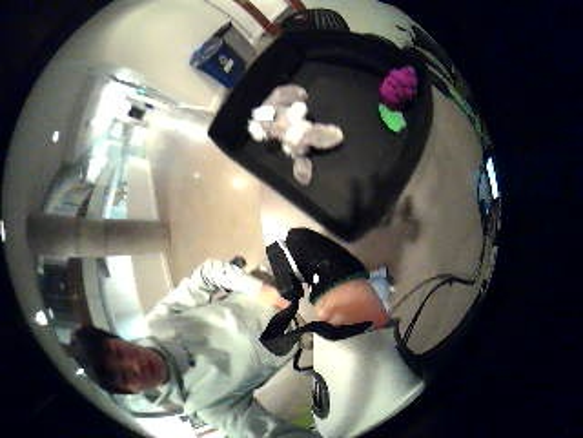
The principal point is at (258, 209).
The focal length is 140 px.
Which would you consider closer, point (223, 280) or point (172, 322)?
point (172, 322)

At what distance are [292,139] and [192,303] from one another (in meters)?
0.564

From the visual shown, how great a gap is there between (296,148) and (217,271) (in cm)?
45.5

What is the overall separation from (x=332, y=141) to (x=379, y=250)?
23.0 cm

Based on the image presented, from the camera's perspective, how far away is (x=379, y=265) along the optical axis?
198mm

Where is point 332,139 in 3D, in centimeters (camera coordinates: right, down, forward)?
(14.7, -14.0, 24.4)

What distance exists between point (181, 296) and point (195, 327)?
0.140 metres

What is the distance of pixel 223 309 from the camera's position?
394mm

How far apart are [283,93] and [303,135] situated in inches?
4.23

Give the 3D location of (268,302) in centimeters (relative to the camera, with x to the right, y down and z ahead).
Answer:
(3.5, 31.9, 43.0)

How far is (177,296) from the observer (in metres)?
0.399

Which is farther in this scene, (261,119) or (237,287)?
(237,287)

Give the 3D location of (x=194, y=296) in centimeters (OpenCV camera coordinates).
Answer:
(-22.4, 30.2, 41.3)

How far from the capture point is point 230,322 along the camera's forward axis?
0.354m

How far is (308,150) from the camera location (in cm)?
30.3

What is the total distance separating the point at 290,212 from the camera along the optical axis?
31.4cm

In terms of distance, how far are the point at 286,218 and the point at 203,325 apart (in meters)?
0.387

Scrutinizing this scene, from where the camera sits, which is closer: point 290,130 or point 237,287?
point 290,130

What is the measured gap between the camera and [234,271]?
0.473 meters

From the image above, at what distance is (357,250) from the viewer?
22.4cm

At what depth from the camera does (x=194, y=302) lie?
0.402 meters
